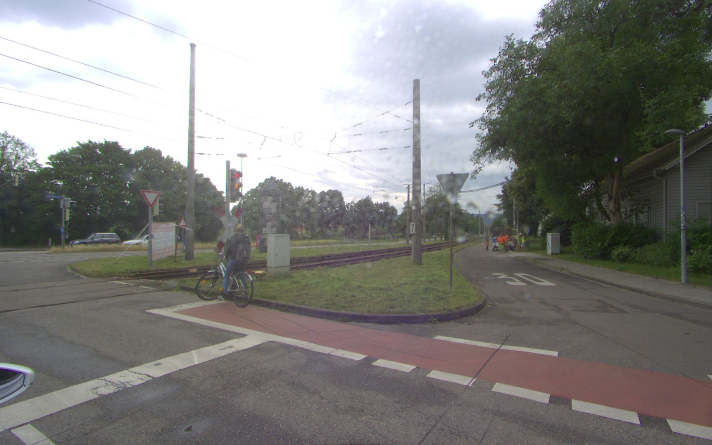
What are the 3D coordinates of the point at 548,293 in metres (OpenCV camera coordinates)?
(5.40, 1.73, 10.23)

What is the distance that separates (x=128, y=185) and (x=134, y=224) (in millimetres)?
6586

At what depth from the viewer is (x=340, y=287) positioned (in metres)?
9.08

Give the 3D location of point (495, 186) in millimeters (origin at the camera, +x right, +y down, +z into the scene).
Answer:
(19689, -5795, 51468)

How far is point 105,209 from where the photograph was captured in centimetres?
4628

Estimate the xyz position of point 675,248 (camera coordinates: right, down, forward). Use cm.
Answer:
(1272, 72, 1451)

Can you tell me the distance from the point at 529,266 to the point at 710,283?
894cm

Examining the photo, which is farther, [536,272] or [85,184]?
[85,184]

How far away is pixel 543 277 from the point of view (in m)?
14.0

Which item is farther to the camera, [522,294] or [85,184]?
[85,184]

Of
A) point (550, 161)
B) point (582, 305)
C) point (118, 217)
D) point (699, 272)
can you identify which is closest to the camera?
point (582, 305)

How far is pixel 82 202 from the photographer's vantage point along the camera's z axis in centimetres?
4784

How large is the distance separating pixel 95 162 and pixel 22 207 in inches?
412

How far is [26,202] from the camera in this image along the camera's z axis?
4732 cm

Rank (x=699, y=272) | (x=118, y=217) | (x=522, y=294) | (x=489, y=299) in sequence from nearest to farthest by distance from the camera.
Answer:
1. (x=489, y=299)
2. (x=522, y=294)
3. (x=699, y=272)
4. (x=118, y=217)

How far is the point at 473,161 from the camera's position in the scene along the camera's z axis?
27338 mm

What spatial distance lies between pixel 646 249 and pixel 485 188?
113 ft

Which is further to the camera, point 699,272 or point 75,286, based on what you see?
point 699,272

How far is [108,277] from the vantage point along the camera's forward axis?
498 inches

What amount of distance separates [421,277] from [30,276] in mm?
13165

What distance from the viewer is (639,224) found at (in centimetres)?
1896

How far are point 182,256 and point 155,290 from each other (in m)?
11.1

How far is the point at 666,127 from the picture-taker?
13.3 m
